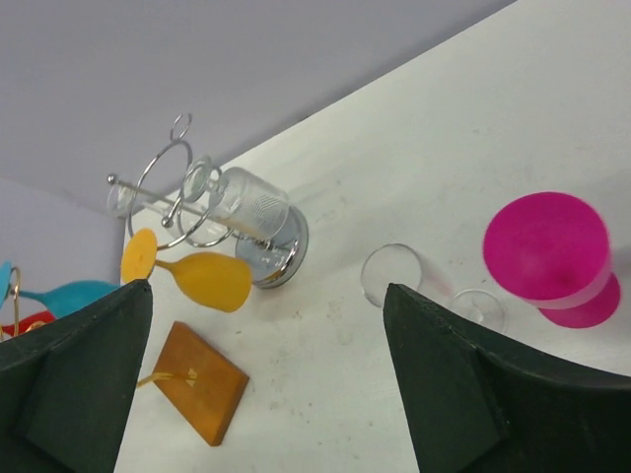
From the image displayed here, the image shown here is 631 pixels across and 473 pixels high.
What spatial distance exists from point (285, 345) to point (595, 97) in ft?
1.644

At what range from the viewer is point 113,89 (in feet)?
2.181

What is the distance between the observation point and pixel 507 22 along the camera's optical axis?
0.595m

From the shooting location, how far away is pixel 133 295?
124 mm

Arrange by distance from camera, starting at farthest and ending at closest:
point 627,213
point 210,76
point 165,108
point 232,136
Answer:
point 232,136, point 165,108, point 210,76, point 627,213

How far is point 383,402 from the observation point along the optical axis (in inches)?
21.05

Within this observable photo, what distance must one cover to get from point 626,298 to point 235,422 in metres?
0.531

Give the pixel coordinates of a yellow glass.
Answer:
(210, 279)

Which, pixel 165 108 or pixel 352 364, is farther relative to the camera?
pixel 165 108

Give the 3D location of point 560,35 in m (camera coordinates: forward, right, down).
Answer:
(0.547, 0.297, -0.245)

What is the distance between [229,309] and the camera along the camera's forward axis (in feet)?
2.023

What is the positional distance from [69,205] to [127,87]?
432 mm

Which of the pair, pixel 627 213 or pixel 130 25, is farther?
pixel 130 25

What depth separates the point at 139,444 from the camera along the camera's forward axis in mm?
772

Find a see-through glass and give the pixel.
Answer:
[254, 202]

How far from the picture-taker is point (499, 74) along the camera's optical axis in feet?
1.900

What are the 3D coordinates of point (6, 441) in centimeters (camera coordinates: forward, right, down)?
(6.4, -5.0, 3.3)

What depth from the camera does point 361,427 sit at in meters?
0.540

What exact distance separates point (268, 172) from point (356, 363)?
0.384 m
